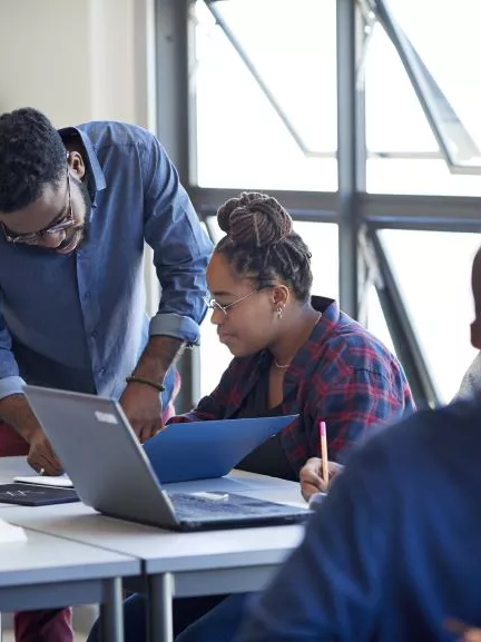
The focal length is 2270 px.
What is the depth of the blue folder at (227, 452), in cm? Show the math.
Endpoints: (143, 444), (280, 431)
True size ~ 27.3 cm
Size in the image = sqrt((280 - 143)**2 + (444 - 431)**2) = 138 px
Depth = focal length * true size / size in the image = 2270 * 27.3 / 138 = 449.1 cm
